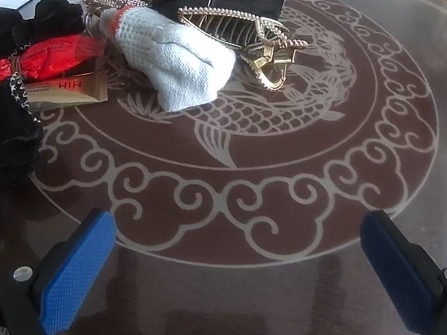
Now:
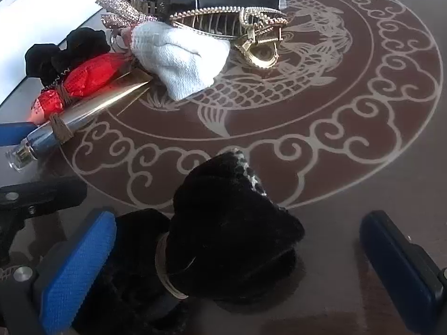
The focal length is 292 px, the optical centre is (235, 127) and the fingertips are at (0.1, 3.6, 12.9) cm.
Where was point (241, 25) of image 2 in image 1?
[252, 36]
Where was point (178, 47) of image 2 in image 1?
[187, 51]
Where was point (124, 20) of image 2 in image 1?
out of view
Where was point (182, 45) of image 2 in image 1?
[193, 49]
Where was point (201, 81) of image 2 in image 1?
[207, 96]
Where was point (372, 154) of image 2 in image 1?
[384, 203]
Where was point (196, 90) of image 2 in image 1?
[196, 103]
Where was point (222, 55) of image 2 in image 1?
[229, 66]
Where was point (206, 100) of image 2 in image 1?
[204, 117]
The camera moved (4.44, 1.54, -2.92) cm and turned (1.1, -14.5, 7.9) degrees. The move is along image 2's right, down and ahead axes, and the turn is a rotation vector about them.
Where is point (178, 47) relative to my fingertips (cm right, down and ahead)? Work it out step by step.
Same point in image 1: (187, 51)
Lens distortion: small
With the camera's turn undone = (187, 51) rotated by (-1.1, 14.5, -7.9) degrees = (252, 60)
Disparity in x = 252 - 178 = 74 px
Pixels from centre = 252 - 235 = 17 px
Depth = (focal length × move right - pixels from centre × move ahead) / disparity = (292 × 4.44 - 17 × (-2.92)) / 74 = (1296.48 - (-49.64)) / 74 = 1346.12 / 74 = 18.2 cm
Right of the camera ≈ -3.7 cm
Down from the camera ≈ -5.2 cm
Offset = (right, down, depth) - fingertips = (-3.7, -5.2, 18.2) - (0.1, 3.6, 12.9) = (-3.8, -8.8, 5.3) cm
Between the fingers? no
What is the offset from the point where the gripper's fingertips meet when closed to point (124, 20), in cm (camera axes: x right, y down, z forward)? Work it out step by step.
Same point in image 1: out of view, so can't triangulate
Estimated depth ≈ 23.6 cm
Right of the camera ≈ -10.0 cm
Down from the camera ≈ -9.7 cm
Offset = (right, down, depth) - fingertips = (-10.0, -9.7, 23.6) - (0.1, 3.6, 12.9) = (-10.1, -13.3, 10.7) cm
Between the fingers? no
